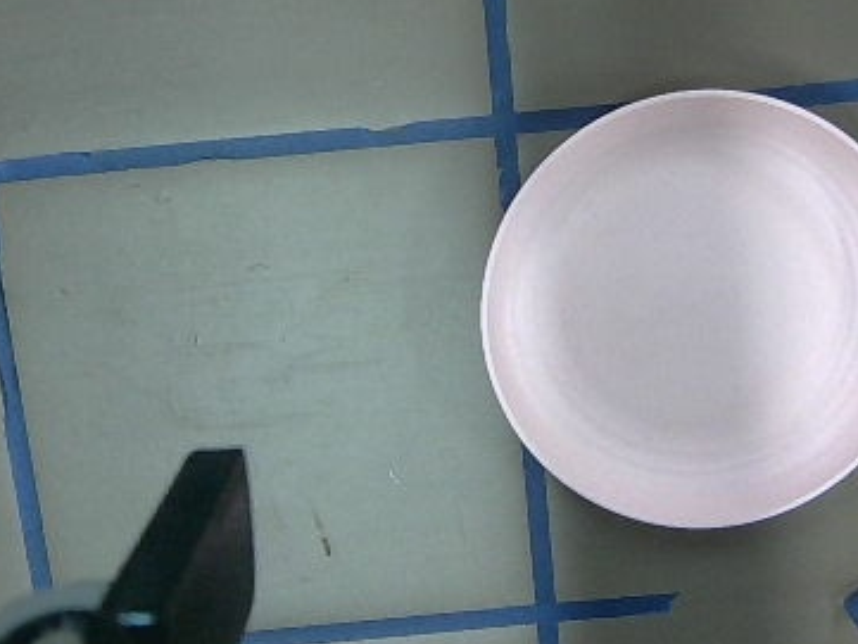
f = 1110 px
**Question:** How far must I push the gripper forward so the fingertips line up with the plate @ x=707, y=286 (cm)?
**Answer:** 33.9 cm.

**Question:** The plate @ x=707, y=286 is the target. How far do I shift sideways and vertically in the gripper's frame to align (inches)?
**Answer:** Shift 2.9 in right and 2.7 in down.

